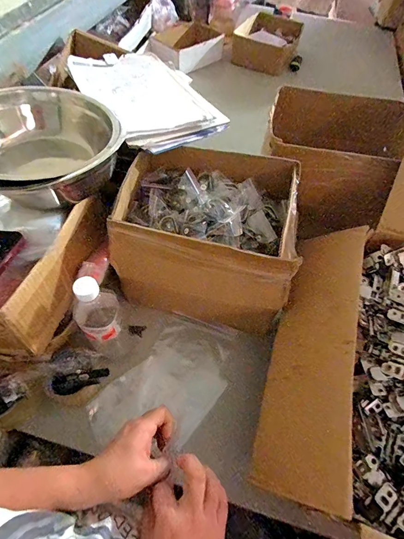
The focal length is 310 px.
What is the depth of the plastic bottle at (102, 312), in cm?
52.1
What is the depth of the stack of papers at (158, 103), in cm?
67.4
